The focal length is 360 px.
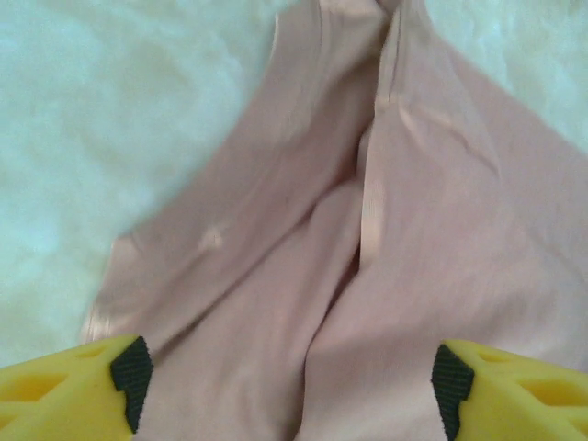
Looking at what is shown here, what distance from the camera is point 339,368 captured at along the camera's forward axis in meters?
0.175

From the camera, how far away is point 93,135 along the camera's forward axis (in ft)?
0.514

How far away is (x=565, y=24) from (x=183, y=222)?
26.0 cm

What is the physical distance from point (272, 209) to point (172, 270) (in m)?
0.053

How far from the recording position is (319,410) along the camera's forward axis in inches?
6.76

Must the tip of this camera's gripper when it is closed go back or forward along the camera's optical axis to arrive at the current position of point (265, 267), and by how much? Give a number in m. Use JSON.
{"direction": "forward", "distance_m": 0.076}

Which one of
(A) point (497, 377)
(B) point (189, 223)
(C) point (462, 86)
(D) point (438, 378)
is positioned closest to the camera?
(A) point (497, 377)

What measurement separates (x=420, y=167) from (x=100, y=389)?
0.158 meters

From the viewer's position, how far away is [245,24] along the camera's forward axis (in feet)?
0.577

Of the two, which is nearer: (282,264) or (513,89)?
(282,264)

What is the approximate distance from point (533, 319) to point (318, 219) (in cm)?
14.2

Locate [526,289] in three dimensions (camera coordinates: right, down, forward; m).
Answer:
(0.136, 0.038, 0.204)

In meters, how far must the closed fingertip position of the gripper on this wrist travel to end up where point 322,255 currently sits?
0.077

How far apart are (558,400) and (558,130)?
8.10 inches

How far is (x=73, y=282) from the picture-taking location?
5.95 inches

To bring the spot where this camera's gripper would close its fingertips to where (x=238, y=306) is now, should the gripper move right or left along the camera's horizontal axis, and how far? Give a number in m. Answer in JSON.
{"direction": "left", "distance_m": 0.023}

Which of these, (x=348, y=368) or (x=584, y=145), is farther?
(x=584, y=145)

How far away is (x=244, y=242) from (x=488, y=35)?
187mm

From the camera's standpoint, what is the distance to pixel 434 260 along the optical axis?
7.30 inches

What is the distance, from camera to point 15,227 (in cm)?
14.7

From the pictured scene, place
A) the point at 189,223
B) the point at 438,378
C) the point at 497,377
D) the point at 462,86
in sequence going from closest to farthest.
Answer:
the point at 497,377, the point at 438,378, the point at 189,223, the point at 462,86

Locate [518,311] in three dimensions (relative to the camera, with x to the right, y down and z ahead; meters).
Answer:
(0.130, 0.050, 0.201)

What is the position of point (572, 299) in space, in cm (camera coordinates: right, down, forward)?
(16.8, 4.5, 21.1)

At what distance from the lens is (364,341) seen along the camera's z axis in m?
0.178

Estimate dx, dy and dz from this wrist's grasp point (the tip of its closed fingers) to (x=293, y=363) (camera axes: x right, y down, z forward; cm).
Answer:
(0.2, 3.2, 7.6)

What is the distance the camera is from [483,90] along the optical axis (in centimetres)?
20.7

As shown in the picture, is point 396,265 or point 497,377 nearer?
point 497,377
